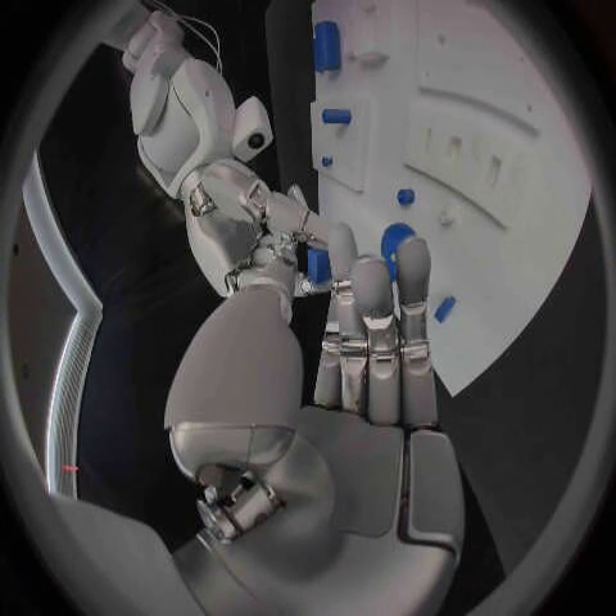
When point column 449, row 401 and point column 466, row 258 are compared by distance to the camera, the closer is point column 466, row 258.
The camera sees point column 451, row 358 at a depth of 17.1 centimetres.
The Euclidean distance from point column 451, row 358 to point column 449, row 401 measures 5.6 centimetres.
